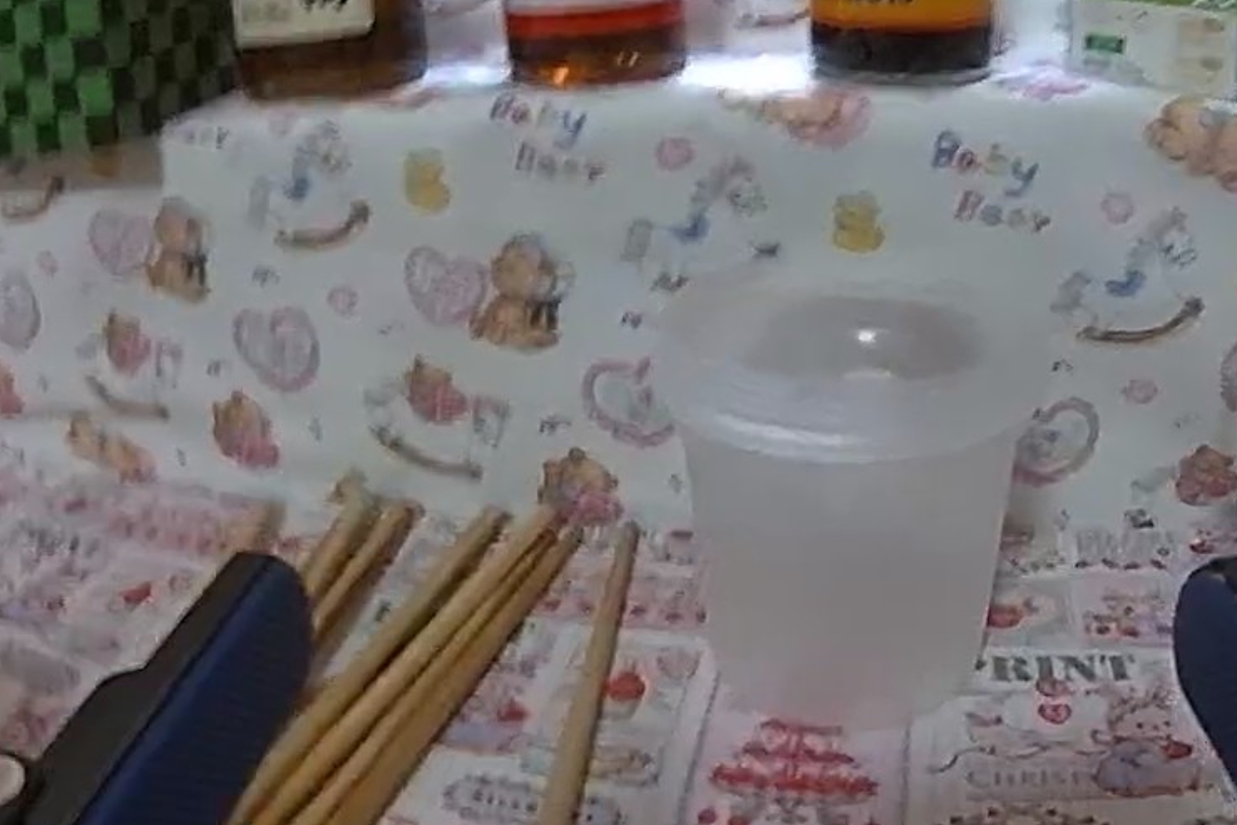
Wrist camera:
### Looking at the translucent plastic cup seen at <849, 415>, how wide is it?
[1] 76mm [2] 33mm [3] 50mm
1

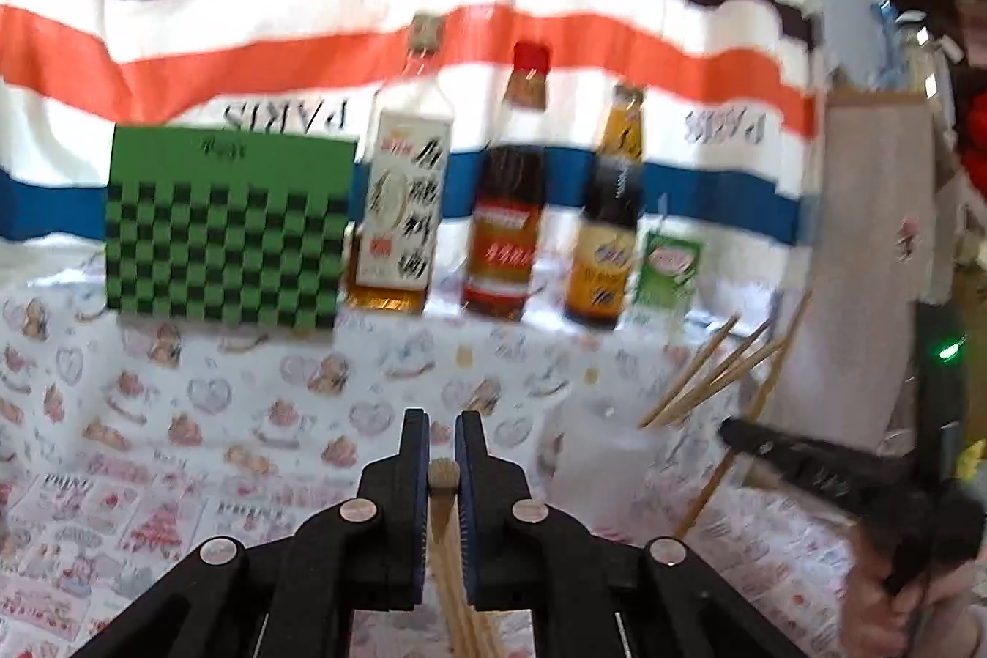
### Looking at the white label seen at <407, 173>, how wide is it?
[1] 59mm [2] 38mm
1

